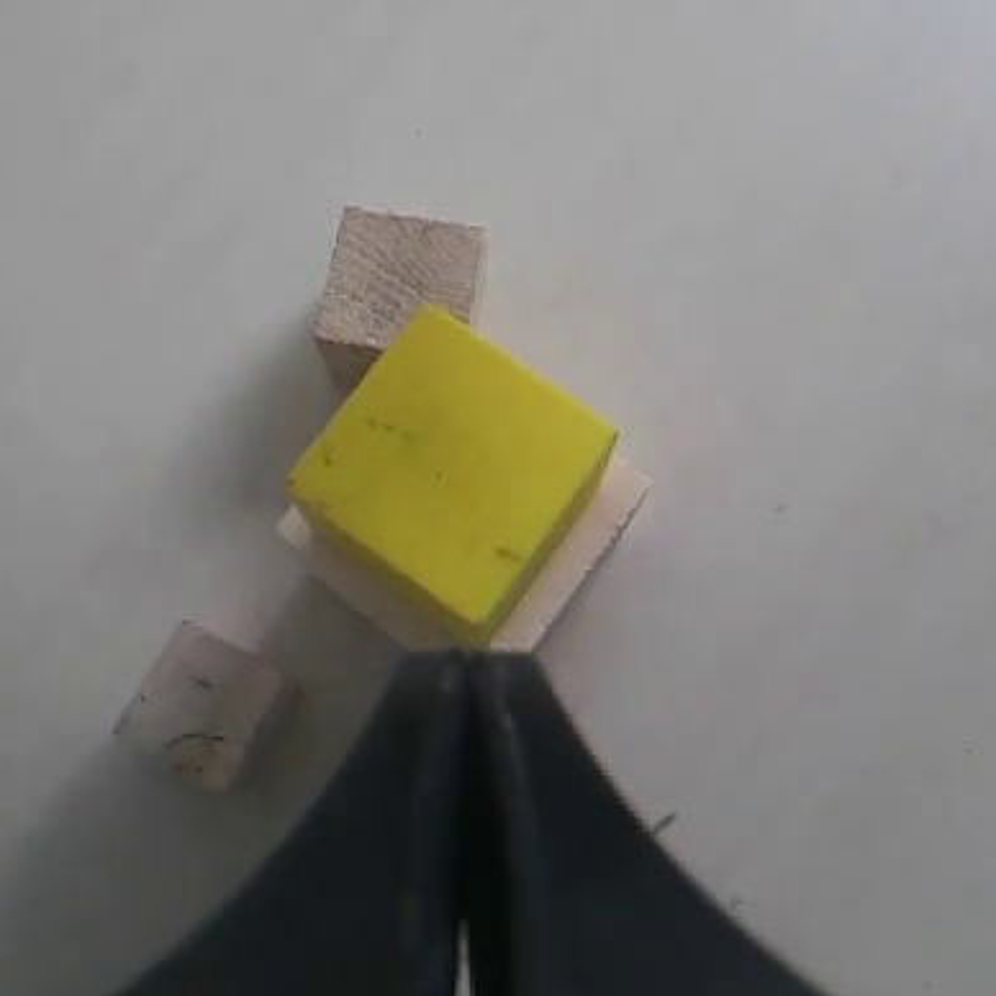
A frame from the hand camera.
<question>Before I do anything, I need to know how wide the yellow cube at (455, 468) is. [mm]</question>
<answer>61 millimeters.</answer>
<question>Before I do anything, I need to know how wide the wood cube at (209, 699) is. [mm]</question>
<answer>41 millimeters.</answer>
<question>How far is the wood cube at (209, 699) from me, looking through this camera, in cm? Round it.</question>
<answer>39 centimeters.</answer>
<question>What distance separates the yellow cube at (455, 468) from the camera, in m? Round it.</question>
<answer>0.30 meters.</answer>
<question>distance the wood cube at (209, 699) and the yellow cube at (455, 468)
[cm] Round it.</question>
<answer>14 centimeters.</answer>
